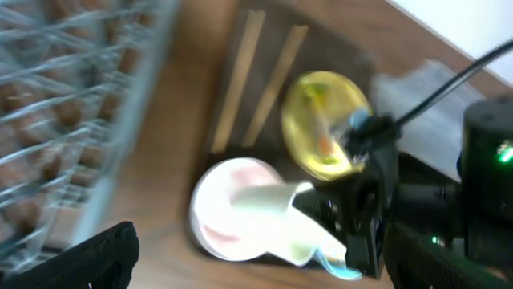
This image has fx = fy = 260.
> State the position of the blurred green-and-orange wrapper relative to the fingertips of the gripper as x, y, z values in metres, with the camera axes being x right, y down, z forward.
[0.107, -0.041, 0.336]
